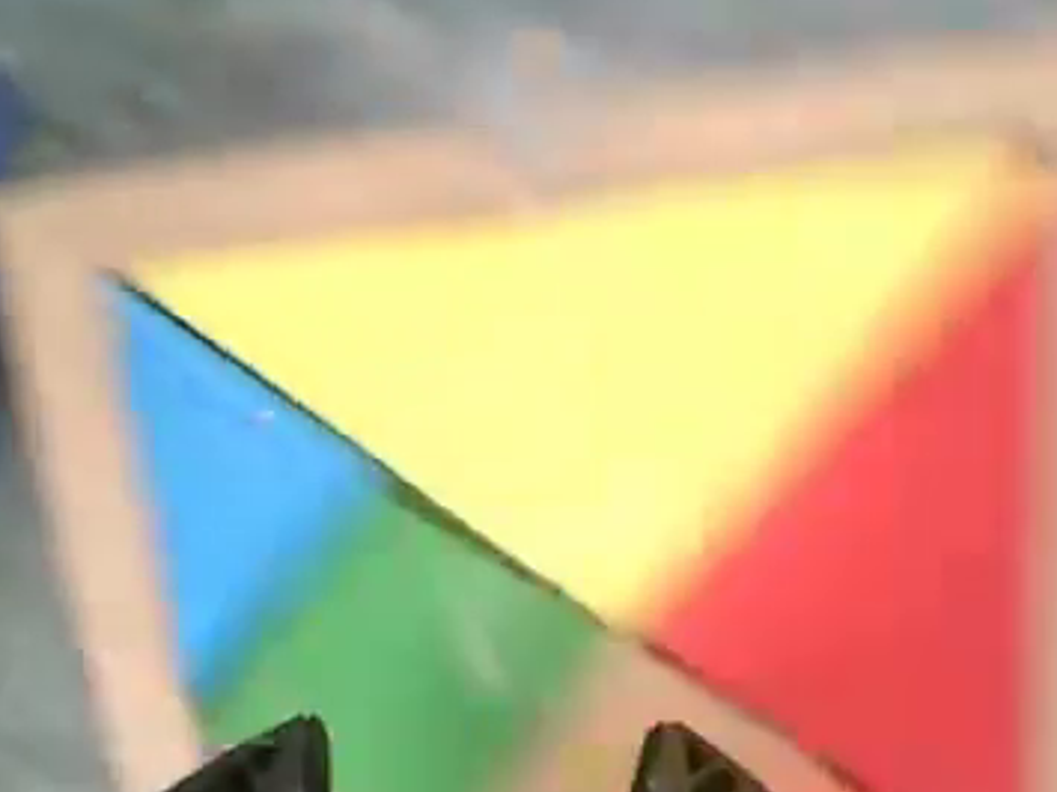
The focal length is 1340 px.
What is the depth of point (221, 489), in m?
0.15
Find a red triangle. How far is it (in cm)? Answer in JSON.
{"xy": [864, 620], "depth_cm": 16.0}
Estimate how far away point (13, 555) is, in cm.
15.7
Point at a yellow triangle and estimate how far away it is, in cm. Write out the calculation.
Location: (599, 373)
Edges: (574, 200), (637, 618)
Size in the image = sqrt((637 - 574)**2 + (618 - 200)**2) = 423 px
Actual size ~ 4.8 cm
Depth = focal length * actual size / size in the image = 1340 * 4.8 / 423 = 15.2 cm
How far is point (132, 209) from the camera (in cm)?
13.6
